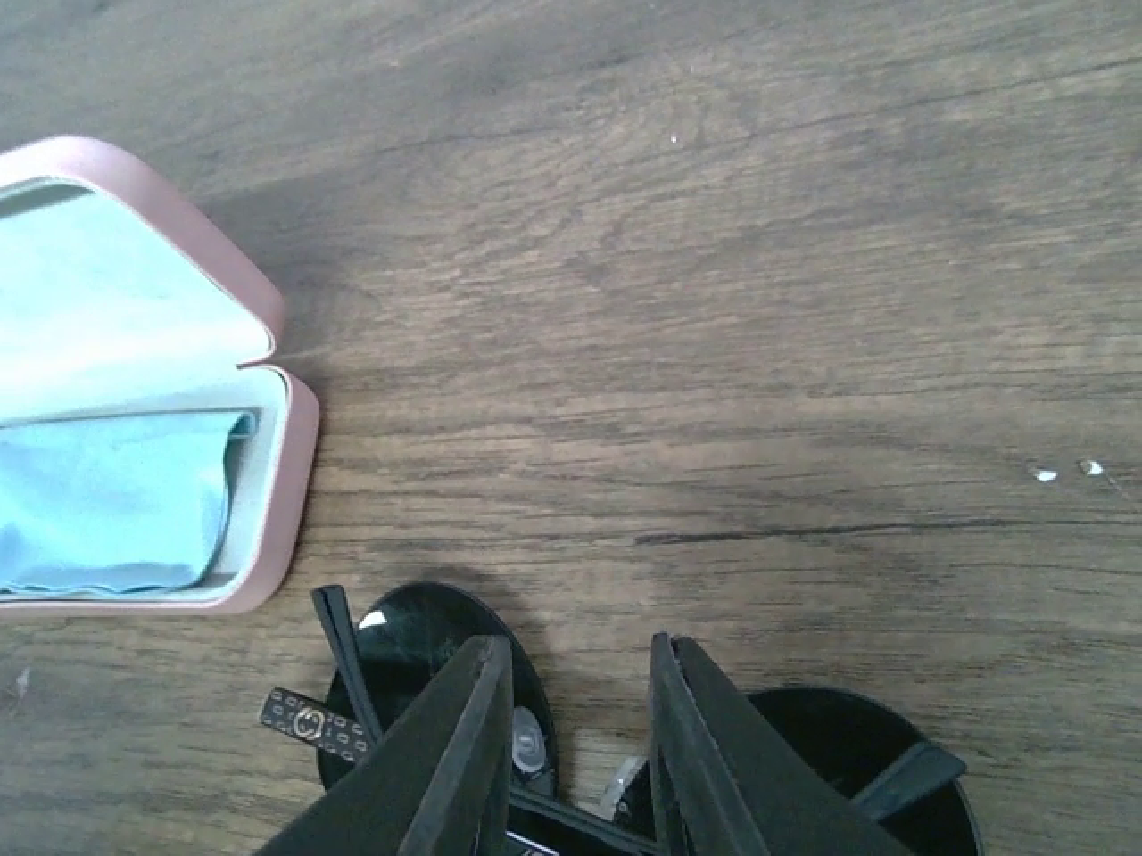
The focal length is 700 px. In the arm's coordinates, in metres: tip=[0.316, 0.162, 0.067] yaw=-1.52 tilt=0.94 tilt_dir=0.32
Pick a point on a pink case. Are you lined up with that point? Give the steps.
Pink case: pixel (90, 164)
Spot straight below the gripper: (669, 708)
Error right in the picture ≈ -0.099 m
Error up in the picture ≈ 0.103 m
Picture right, in the arm's axes = (cos(yaw), sin(yaw)) = (cos(-1.52), sin(-1.52)) = (0.051, -0.999)
Picture up, in the arm's axes = (-sin(yaw), cos(yaw)) = (0.999, 0.051)
Move = error right × picture right + error up × picture up = -0.099 × (0.051, -0.999) + 0.103 × (0.999, 0.051) = (0.098, 0.104) m
New position = tip + move = (0.316, 0.162) + (0.098, 0.104) = (0.414, 0.266) m
Length of the move = √(0.098² + 0.104²) = 0.143 m
Lined up (within 0.02 m)? 0.143 ≥ 0.02, so no
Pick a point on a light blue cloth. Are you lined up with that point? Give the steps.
Light blue cloth: pixel (113, 500)
Spot straight below the gripper: (669, 708)
Error right in the picture ≈ -0.161 m
Error up in the picture ≈ 0.059 m
Picture right, in the arm's axes = (cos(yaw), sin(yaw)) = (cos(-1.52), sin(-1.52)) = (0.051, -0.999)
Picture up, in the arm's axes = (-sin(yaw), cos(yaw)) = (0.999, 0.051)
Move = error right × picture right + error up × picture up = -0.161 × (0.051, -0.999) + 0.059 × (0.999, 0.051) = (0.051, 0.164) m
New position = tip + move = (0.316, 0.162) + (0.051, 0.164) = (0.367, 0.326) m
Length of the move = √(0.051² + 0.164²) = 0.172 m
Lined up (within 0.02 m)? 0.172 ≥ 0.02, so no
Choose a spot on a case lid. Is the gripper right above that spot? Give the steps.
Case lid: pixel (125, 284)
Spot straight below the gripper: (669, 708)
Error right in the picture ≈ -0.137 m
Error up in the picture ≈ 0.109 m
Picture right, in the arm's axes = (cos(yaw), sin(yaw)) = (cos(-1.52), sin(-1.52)) = (0.051, -0.999)
Picture up, in the arm's axes = (-sin(yaw), cos(yaw)) = (0.999, 0.051)
Move = error right × picture right + error up × picture up = -0.137 × (0.051, -0.999) + 0.109 × (0.999, 0.051) = (0.102, 0.142) m
New position = tip + move = (0.316, 0.162) + (0.102, 0.142) = (0.418, 0.304) m
Length of the move = √(0.102² + 0.142²) = 0.175 m
Lined up (within 0.02 m)? 0.175 ≥ 0.02, so no
